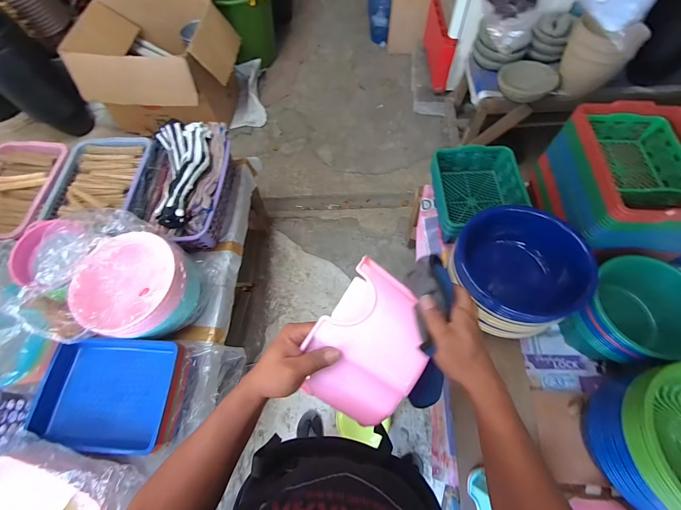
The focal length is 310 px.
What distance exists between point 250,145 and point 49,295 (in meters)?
1.307

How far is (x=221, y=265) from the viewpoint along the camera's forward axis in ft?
3.453

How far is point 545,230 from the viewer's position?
2.515ft

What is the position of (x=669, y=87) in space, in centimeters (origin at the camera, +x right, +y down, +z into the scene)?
(135.8, -69.1, 127.0)

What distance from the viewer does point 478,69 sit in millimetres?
1500

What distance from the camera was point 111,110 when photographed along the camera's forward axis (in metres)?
1.710

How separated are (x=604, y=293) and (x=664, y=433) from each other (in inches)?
14.27

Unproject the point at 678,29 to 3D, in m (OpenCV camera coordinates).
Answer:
(1.265, -0.847, 1.153)

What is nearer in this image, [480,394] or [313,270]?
[480,394]

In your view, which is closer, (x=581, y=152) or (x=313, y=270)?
(x=581, y=152)

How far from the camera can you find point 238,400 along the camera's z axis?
349 mm

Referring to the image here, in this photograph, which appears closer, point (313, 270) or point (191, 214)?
point (191, 214)

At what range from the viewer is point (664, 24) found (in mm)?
1182

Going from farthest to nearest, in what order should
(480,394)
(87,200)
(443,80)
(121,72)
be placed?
(443,80)
(121,72)
(87,200)
(480,394)

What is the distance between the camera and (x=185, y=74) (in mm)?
1450

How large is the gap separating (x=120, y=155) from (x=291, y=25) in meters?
1.736

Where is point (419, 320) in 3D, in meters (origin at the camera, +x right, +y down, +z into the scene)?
(0.095, 0.079, 0.371)

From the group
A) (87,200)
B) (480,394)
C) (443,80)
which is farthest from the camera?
(443,80)

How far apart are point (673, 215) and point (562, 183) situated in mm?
286

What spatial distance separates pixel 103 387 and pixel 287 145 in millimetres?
1468

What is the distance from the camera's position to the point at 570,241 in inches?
29.51

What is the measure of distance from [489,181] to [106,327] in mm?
1272

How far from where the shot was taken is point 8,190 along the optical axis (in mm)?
1169
